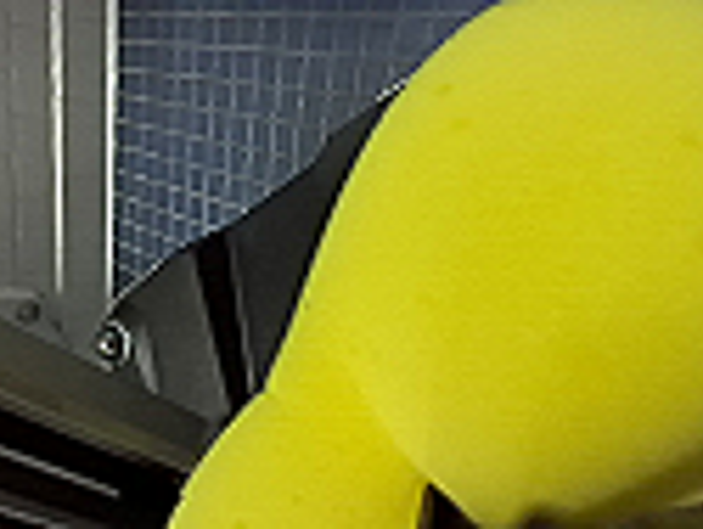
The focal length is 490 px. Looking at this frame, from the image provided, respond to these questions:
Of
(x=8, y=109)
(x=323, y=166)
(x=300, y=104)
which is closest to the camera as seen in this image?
(x=323, y=166)

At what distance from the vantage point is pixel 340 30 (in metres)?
0.694

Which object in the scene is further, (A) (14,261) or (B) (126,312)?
(A) (14,261)

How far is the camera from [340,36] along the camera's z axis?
27.38 inches

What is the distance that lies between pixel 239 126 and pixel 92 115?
393 millimetres

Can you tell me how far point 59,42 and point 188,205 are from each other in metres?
0.388

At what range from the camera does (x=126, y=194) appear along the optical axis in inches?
42.22

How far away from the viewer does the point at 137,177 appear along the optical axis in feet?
3.404

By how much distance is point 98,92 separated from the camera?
1.031 meters

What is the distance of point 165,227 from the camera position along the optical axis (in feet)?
3.303

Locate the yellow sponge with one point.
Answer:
[576, 267]

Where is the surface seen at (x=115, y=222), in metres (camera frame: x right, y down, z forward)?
(-0.515, -0.092, 1.114)

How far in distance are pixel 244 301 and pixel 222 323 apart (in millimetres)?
35

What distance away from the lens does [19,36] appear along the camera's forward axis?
919 millimetres

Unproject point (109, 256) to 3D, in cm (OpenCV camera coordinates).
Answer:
(-53.8, -1.9, 113.6)

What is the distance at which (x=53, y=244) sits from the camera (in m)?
1.054

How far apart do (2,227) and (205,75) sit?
0.498 metres

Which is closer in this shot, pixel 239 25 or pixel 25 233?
pixel 239 25
